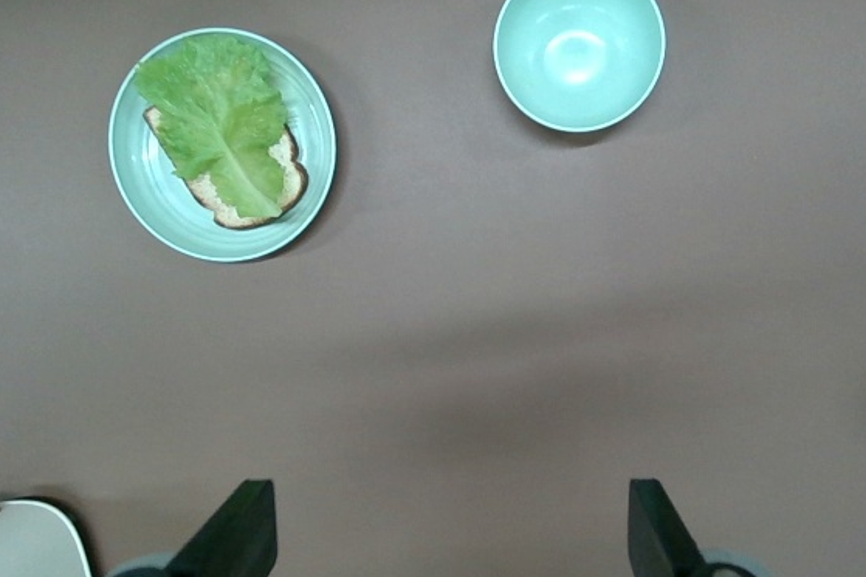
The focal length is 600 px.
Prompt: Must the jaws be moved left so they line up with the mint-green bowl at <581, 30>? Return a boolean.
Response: False

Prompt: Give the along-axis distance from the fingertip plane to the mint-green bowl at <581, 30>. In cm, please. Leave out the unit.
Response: 36.2

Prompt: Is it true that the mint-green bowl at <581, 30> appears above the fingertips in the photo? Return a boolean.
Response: True

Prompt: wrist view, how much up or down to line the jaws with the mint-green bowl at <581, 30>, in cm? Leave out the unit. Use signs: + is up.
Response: 23.0

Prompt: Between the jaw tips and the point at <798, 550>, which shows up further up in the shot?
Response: The jaw tips

